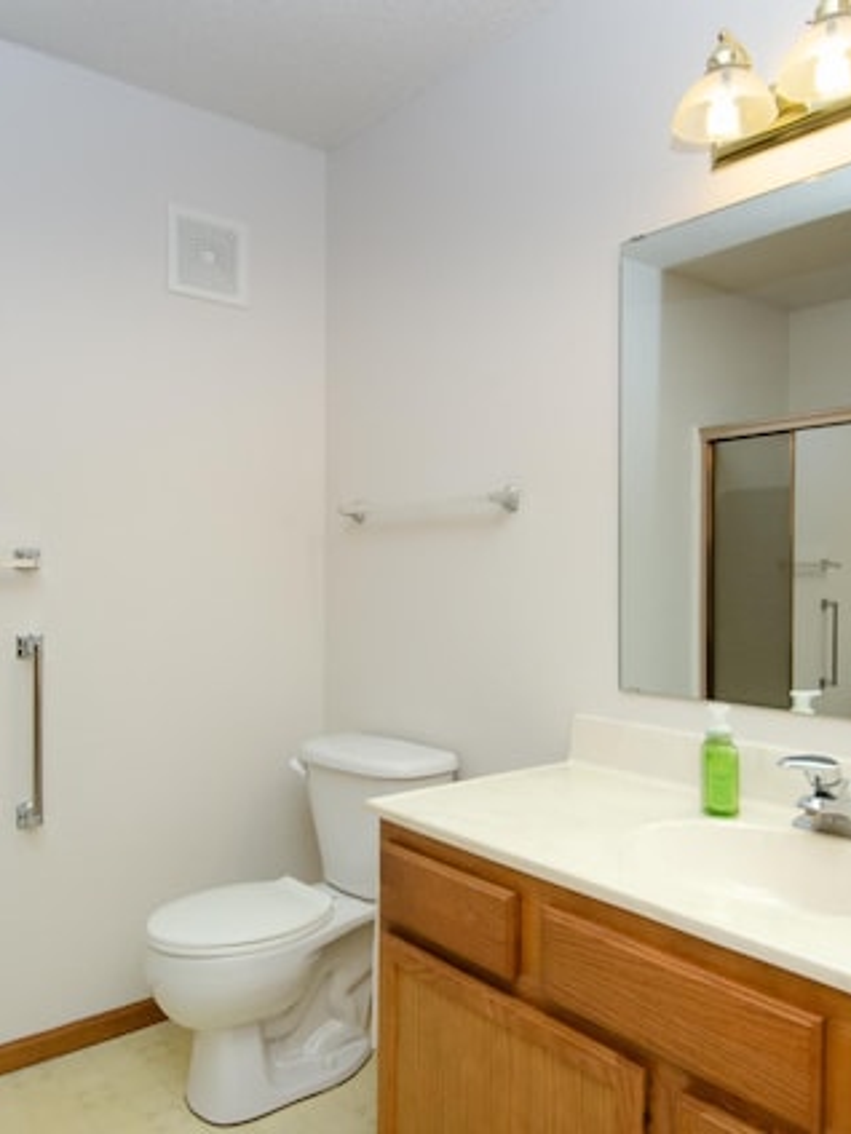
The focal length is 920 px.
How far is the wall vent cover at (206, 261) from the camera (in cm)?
251.0
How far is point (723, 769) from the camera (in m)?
1.55
